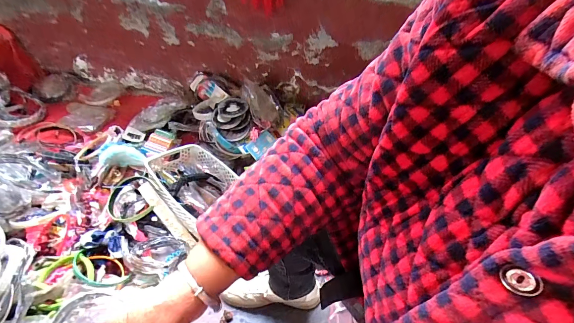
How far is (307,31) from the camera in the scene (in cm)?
111.7

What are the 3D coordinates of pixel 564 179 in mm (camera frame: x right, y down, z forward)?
(124, 8, 136)

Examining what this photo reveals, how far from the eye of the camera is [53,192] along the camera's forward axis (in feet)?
2.789

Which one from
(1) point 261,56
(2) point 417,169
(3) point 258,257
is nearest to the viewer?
(2) point 417,169

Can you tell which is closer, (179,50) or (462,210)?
(462,210)

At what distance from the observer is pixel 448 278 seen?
0.622 ft

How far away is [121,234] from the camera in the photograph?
80.1cm

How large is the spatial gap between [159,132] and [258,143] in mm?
377

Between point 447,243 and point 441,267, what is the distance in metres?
0.017

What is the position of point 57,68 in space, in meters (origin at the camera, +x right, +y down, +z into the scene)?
(-1.081, -0.437, 1.430)

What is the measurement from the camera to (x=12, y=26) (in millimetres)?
1396

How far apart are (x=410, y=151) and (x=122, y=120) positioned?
4.501 ft

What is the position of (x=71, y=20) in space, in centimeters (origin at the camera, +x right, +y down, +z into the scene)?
(-87.2, -57.1, 123.1)

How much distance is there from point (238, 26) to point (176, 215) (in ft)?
2.636

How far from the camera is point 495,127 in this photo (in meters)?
0.182

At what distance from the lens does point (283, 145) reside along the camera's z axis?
1.131 ft

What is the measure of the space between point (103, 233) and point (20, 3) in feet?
4.083

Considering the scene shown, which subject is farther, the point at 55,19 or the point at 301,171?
the point at 55,19

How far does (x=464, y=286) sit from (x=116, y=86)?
1602 mm

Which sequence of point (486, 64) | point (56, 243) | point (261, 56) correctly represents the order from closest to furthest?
point (486, 64) → point (56, 243) → point (261, 56)

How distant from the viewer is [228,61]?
48.29 inches

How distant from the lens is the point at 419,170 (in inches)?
8.79

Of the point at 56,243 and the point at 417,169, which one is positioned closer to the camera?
the point at 417,169
